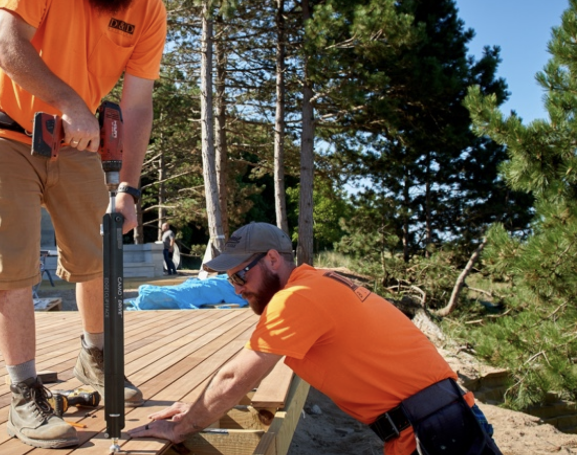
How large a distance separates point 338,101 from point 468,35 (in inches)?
147

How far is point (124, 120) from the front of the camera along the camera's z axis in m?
2.58

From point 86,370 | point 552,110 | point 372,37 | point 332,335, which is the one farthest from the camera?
point 372,37

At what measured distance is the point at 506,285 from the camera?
11.5m

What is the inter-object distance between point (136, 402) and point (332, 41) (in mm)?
12451

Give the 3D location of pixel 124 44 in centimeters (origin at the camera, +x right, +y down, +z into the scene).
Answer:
(-66, -74, 242)

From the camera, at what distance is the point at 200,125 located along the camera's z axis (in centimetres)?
2224

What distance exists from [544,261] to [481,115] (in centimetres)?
158

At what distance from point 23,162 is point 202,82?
1205 centimetres

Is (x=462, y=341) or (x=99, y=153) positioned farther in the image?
(x=462, y=341)

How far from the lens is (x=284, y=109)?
1671cm

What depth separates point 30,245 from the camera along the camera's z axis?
6.97 ft

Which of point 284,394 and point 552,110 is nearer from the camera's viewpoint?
point 284,394

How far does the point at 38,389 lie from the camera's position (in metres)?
2.08

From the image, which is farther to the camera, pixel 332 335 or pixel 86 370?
pixel 86 370

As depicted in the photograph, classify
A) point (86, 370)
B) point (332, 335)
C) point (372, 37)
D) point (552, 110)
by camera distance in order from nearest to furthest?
point (332, 335) → point (86, 370) → point (552, 110) → point (372, 37)

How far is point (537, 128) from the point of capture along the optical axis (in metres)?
5.91

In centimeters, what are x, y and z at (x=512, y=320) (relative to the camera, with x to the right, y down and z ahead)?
(247, 103, 680)

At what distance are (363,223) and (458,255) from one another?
2675 mm

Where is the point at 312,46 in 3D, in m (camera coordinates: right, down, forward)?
(0.54, -4.02, 13.41)

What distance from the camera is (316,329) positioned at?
79.1 inches

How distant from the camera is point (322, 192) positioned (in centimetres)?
1957

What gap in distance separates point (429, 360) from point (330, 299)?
413 mm
